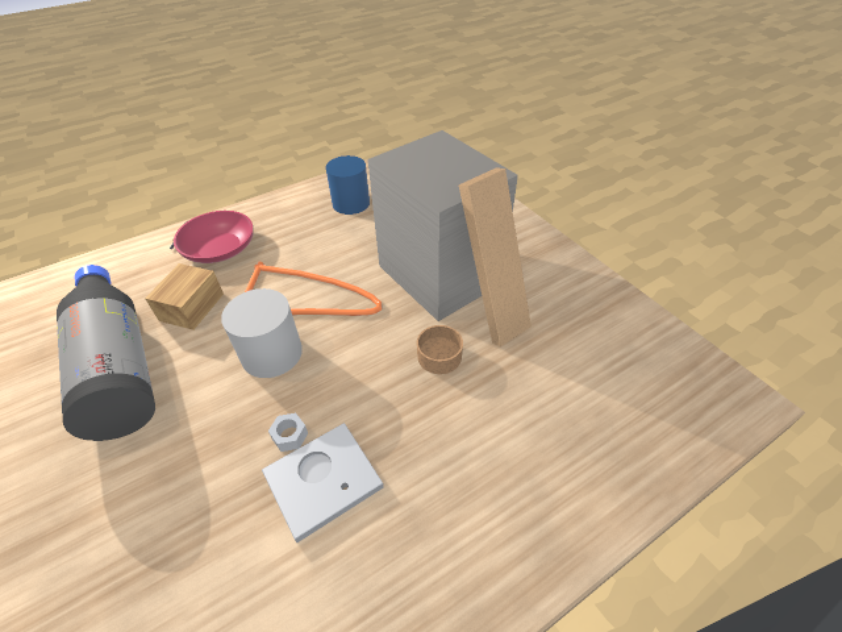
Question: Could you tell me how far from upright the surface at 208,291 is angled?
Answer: about 0°

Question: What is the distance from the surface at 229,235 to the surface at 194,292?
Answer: about 13.1 cm

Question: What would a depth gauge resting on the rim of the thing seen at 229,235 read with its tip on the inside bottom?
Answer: about 1.9 cm

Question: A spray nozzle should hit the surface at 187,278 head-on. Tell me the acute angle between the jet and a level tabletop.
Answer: about 90°

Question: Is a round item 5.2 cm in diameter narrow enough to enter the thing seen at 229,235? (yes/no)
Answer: yes

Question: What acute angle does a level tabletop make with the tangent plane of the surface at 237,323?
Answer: about 0°

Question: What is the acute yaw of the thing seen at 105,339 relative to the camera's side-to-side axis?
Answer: about 61°

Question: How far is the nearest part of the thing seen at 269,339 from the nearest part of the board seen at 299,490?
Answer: about 8.1 cm

